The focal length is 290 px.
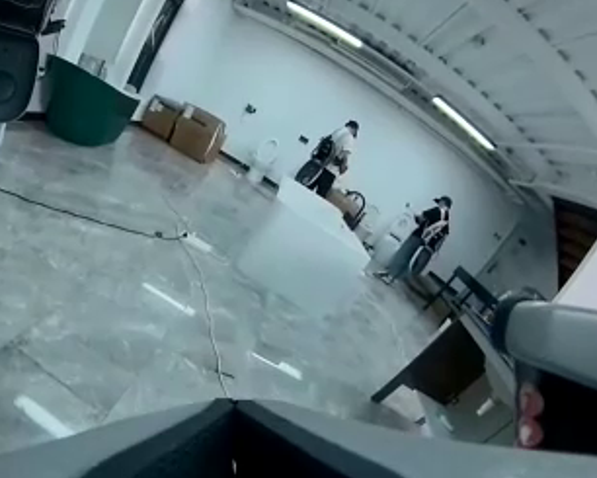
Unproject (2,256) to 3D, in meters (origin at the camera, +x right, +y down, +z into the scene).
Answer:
(-1.182, 0.061, 0.821)

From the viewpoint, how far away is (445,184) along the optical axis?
18.224ft

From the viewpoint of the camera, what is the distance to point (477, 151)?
201.13 inches

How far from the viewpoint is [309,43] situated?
4.626 metres

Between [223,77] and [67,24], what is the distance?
3.298m

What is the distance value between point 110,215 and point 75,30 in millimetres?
1992

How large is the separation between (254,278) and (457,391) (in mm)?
1494

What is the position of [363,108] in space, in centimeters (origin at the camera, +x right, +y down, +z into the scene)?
(122.2, -232.1, 515.4)

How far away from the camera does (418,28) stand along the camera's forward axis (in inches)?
124.21

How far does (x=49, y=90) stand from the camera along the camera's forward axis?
1796 mm

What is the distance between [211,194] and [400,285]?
3561mm

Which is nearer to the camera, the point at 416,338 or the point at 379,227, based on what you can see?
the point at 416,338

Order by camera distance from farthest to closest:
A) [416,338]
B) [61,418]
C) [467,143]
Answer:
[467,143], [416,338], [61,418]

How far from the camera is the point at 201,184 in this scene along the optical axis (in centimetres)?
318.6

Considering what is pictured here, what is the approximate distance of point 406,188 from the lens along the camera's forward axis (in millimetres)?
5585

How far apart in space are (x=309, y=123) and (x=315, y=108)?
0.977 ft

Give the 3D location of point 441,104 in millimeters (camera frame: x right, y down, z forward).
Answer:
(2113, -1912, 4029)

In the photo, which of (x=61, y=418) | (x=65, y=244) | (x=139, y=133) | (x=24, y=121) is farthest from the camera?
(x=139, y=133)

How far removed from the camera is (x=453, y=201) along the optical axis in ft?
18.561

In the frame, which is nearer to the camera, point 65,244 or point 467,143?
point 65,244

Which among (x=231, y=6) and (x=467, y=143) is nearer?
(x=231, y=6)

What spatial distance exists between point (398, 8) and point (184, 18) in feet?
9.352

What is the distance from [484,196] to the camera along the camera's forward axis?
563.3cm
